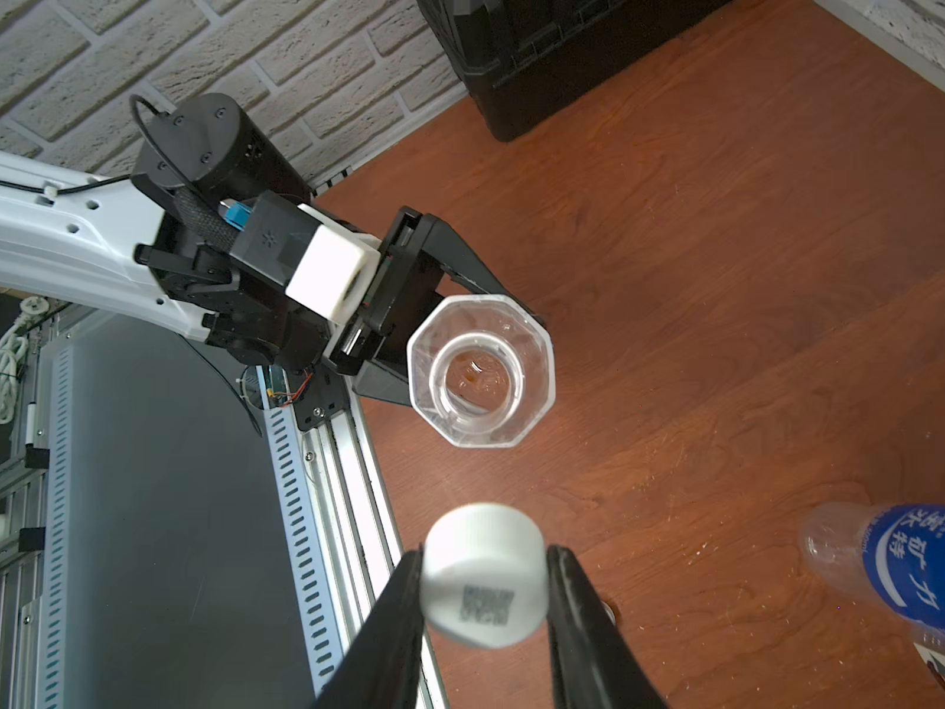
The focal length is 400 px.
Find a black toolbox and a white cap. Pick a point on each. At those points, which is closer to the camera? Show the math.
Black toolbox: at (531, 52), depth: about 44.5 cm
White cap: at (484, 586), depth: about 8.6 cm
Comparison: 8.6 < 44.5
Closer to the camera: white cap
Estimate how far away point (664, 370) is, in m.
0.401
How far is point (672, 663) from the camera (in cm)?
33.3
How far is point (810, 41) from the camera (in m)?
0.465
